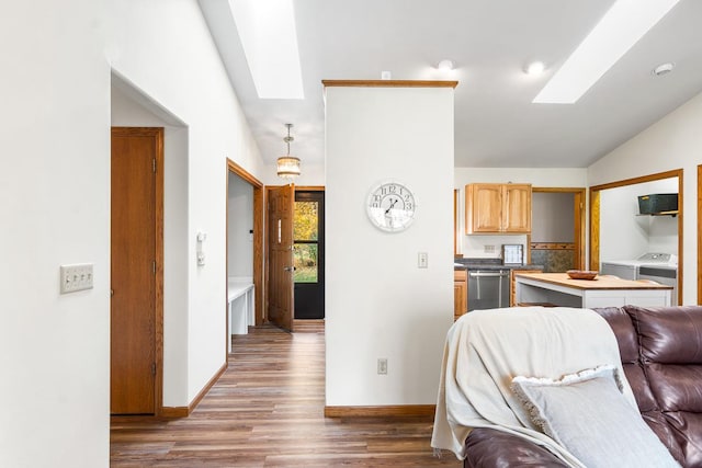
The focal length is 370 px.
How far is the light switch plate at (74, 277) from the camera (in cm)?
163.7
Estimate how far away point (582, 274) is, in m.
3.98
